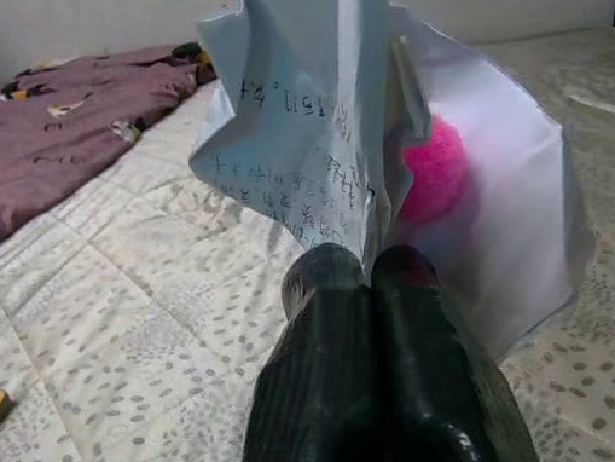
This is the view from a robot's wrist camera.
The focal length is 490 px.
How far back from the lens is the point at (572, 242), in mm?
92 mm.
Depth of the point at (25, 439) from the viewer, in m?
0.302 m.
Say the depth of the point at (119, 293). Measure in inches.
17.3 in.
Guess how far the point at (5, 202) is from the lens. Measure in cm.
64.4 cm.
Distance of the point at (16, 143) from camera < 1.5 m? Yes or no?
Yes.
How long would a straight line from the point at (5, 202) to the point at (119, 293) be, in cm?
31.5 cm.
